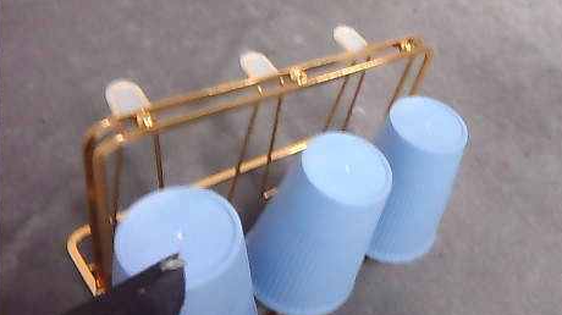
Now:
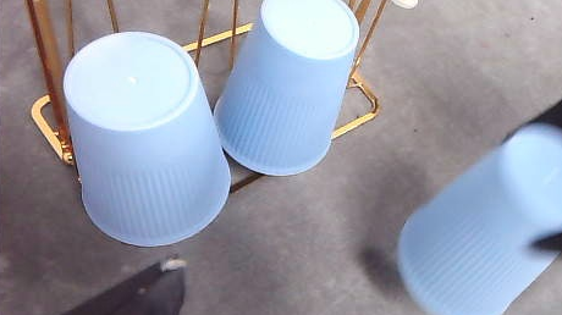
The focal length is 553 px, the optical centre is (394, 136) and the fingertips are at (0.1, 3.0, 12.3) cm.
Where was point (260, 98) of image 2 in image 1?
[296, 241]
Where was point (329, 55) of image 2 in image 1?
[364, 201]
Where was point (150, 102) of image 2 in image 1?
[196, 258]
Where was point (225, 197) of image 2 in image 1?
out of view
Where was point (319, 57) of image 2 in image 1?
[354, 204]
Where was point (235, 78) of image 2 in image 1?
[271, 219]
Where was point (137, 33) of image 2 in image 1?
[185, 187]
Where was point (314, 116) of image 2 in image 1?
[347, 257]
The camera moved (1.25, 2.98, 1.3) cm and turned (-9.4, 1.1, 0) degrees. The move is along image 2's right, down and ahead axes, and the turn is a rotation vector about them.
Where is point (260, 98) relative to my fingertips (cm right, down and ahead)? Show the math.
Match in image 1: (296, 241)
Lens distortion: small
Without the rotation = (296, 241) rotated by (9.4, -1.1, 0) degrees = (287, 149)
Shift in y = 149 - 98 = 51 px
Pixels from centre = 149 - 136 = 13 px
Depth = (focal length · move down - pixels from centre · move ahead) / shift = (553 · 2.98 - 13 · 1.3) / 51 = (1647.94 - 16.9) / 51 = 1631.04 / 51 = 32.0 cm
Right of the camera = (x - centre x) · depth / focal length = (260 - 394) · 32.0 / 553 = -7.8 cm
Down from the camera = (y - centre y) · depth / focal length = (98 - 136) · 32.0 / 553 = -2.2 cm
From the fingertips = (right, down, depth) - fingertips = (-7.8, -2.2, 32.0) - (0.1, 3.0, 12.3) = (-7.9, -5.2, 19.7) cm
Is that point where the fingertips would close? no
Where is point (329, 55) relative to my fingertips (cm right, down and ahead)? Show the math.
Match in image 1: (364, 201)
Lens distortion: small
Without the rotation = (364, 201) rotated by (9.4, -1.1, 0) degrees = (354, 110)
Shift in y = 110 - 55 = 55 px
Pixels from centre = 110 - 136 = -26 px
Depth = (focal length · move down - pixels from centre · move ahead) / shift = (553 · 2.98 - (-26) · 1.3) / 55 = (1647.94 - (-33.8)) / 55 = 1681.74 / 55 = 30.6 cm
Right of the camera = (x - centre x) · depth / focal length = (329 - 394) · 30.6 / 553 = -3.6 cm
Down from the camera = (y - centre y) · depth / focal length = (55 - 136) · 30.6 / 553 = -4.5 cm
From the fingertips = (right, down, depth) - fingertips = (-3.6, -4.5, 30.6) - (0.1, 3.0, 12.3) = (-3.7, -7.5, 18.3) cm
Is that point where the fingertips would close? no
